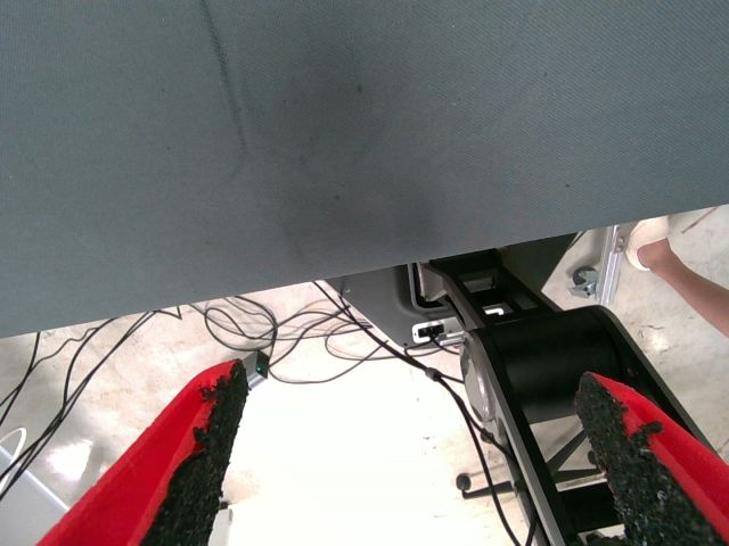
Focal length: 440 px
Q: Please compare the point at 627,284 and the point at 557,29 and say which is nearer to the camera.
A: The point at 557,29 is closest.
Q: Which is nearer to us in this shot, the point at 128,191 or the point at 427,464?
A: The point at 128,191 is the nearer one.
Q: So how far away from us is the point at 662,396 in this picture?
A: The depth is 420 millimetres.
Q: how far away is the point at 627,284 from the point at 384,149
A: Close to 1492 millimetres.
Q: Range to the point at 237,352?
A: Roughly 1394 millimetres from the viewpoint.
